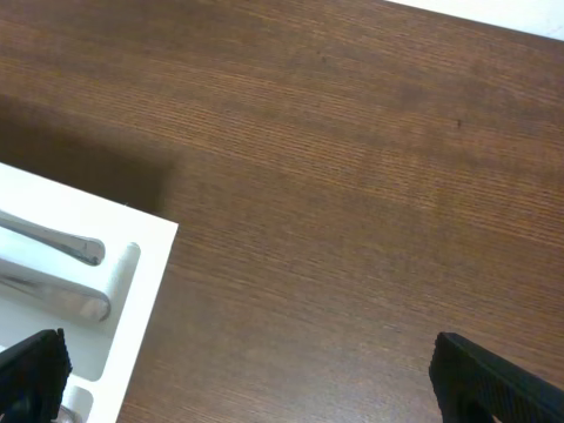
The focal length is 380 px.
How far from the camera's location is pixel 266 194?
290 millimetres

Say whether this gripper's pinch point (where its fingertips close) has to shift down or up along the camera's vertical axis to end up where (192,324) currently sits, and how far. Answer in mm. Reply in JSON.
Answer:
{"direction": "down", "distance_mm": 51}

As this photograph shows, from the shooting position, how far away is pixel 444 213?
29.1 cm

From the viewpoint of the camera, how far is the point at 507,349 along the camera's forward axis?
287mm

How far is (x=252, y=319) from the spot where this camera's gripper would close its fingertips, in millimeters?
196

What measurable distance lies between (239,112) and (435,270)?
188mm

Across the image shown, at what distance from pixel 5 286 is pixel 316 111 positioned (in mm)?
281

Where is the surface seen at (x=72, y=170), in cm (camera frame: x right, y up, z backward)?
(-16.7, 3.2, -28.8)

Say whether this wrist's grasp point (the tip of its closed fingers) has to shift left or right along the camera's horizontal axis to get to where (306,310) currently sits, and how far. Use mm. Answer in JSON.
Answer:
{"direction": "right", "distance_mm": 26}

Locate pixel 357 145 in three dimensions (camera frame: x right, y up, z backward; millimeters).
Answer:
(56, 50, -293)

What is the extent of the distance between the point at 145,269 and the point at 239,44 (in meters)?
0.187

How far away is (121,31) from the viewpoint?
29.5 centimetres

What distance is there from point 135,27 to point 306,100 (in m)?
0.150

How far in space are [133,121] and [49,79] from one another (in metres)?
0.080

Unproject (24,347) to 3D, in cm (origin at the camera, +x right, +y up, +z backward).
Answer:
(-5.5, -2.9, -7.5)

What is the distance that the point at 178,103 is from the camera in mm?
293

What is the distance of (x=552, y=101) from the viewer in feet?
0.975

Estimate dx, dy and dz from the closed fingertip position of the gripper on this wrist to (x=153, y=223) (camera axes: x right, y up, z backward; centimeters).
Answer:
(-7.3, 2.7, -14.1)

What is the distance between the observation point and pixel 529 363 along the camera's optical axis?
286 mm

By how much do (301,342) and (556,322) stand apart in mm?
181

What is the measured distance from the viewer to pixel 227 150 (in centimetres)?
29.1

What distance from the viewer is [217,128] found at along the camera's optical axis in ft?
0.959
